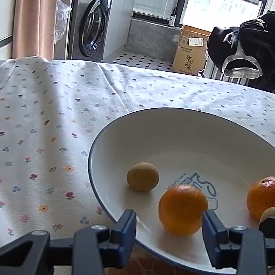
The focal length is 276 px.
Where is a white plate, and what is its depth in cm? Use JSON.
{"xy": [248, 133], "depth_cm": 31.7}
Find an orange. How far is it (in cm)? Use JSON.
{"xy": [183, 208], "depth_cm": 20.3}
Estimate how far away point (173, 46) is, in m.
2.667
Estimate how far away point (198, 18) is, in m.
2.628
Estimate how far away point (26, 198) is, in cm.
21.5
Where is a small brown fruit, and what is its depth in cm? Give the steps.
Position in the image: (142, 177)
Opposite edges: (126, 177), (159, 177)
Size in the image = 159 - 126 = 33 px
True size ≈ 2.9 cm
Depth = focal length * true size / size in the image = 276 * 2.9 / 33 = 24.3 cm
